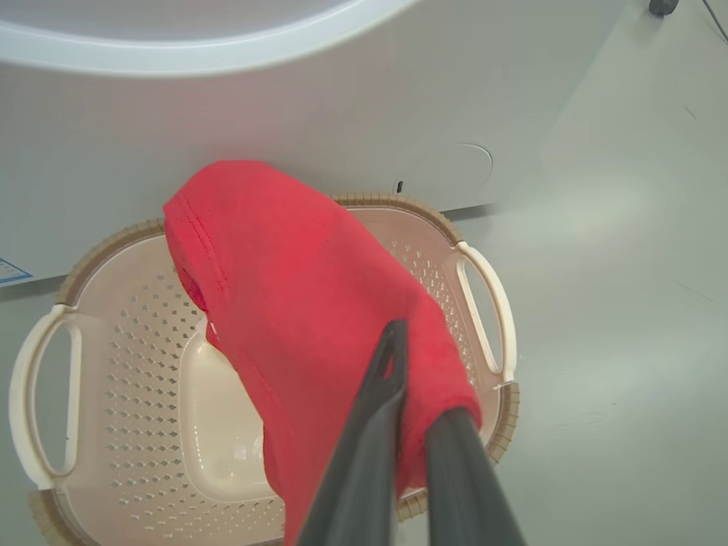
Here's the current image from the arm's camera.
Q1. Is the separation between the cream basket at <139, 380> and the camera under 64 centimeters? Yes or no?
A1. yes

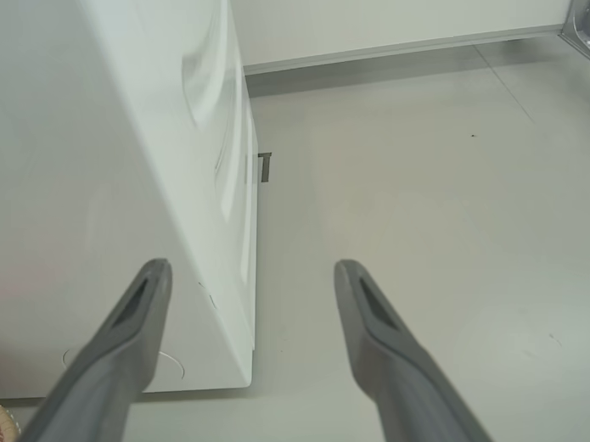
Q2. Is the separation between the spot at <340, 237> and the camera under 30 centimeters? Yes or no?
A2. no

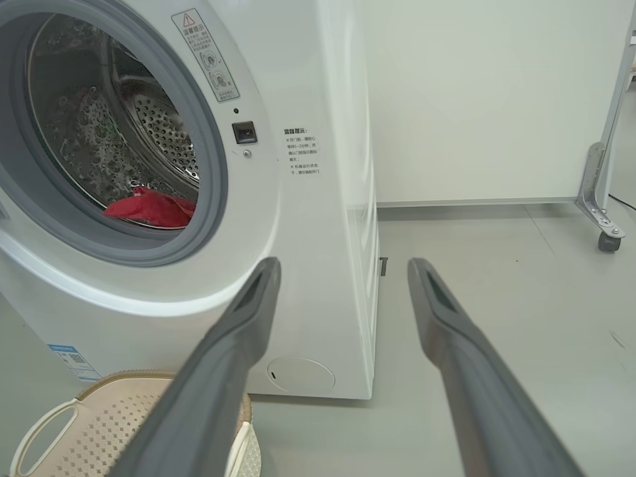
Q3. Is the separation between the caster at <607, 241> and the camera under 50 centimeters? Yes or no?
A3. no

